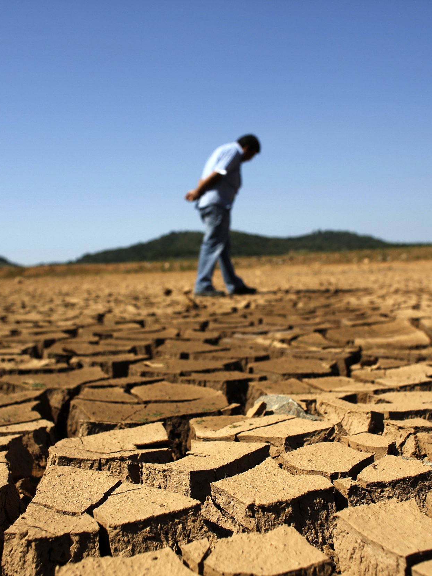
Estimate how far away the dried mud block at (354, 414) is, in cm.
157.4
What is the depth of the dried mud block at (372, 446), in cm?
139.1
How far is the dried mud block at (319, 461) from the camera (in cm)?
127.1
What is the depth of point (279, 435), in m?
1.447
